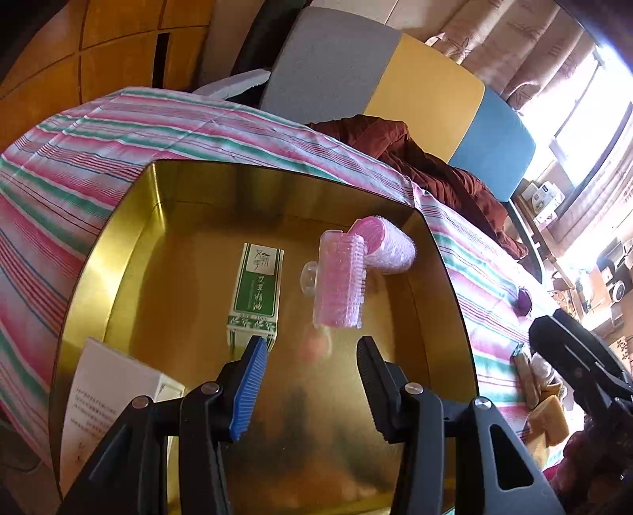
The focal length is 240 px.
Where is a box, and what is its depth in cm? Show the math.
Location: (253, 313)
Opposite edges: (231, 300), (278, 304)
Apparent size = sqrt((278 - 231)^2 + (304 - 300)^2) = 47 px
True size ≈ 3.0 cm
Depth = focal length * true size / apparent size = 240 * 3.0 / 47 = 15.3 cm
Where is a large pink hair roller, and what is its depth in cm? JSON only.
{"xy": [390, 247], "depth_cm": 18.2}
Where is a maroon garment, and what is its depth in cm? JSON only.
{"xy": [385, 140], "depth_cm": 45.6}
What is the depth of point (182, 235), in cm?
19.6
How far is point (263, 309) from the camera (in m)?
0.149
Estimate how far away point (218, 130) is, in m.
0.302
